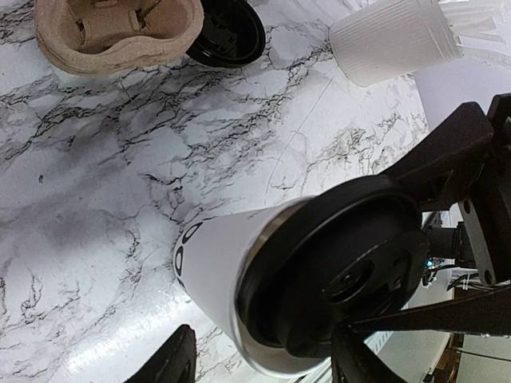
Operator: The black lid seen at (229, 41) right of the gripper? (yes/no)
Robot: no
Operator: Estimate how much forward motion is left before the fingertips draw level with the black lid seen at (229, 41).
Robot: approx. 19.2 cm
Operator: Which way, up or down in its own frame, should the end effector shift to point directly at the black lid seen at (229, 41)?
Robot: up
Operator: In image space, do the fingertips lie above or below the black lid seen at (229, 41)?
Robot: below
